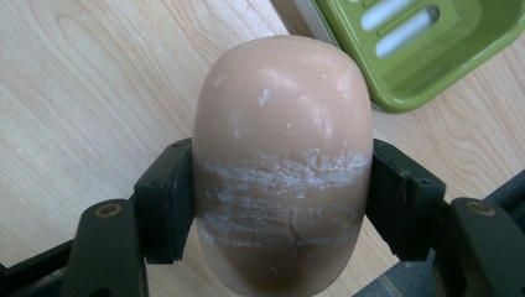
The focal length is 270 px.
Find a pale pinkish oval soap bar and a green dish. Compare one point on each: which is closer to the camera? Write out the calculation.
Pale pinkish oval soap bar: pixel (281, 163), depth ≈ 7.4 cm
Green dish: pixel (478, 26), depth ≈ 14.6 cm
Depths: 7.4 < 14.6
Answer: pale pinkish oval soap bar
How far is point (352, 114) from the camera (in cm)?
7.5
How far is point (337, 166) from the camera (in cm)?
7.6
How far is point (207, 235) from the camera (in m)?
0.087
